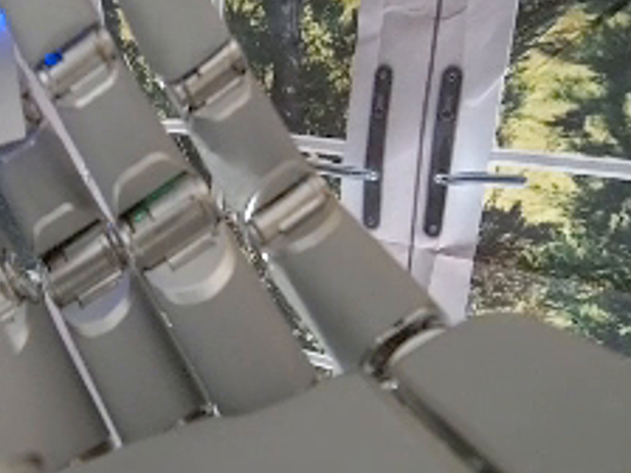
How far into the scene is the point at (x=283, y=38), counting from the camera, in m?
0.540
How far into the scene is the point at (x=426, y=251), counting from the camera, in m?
0.571
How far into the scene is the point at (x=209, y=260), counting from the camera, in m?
0.111
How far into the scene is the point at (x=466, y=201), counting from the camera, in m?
0.546
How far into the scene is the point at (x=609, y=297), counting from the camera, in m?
0.545
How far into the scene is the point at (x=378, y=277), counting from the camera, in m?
0.114
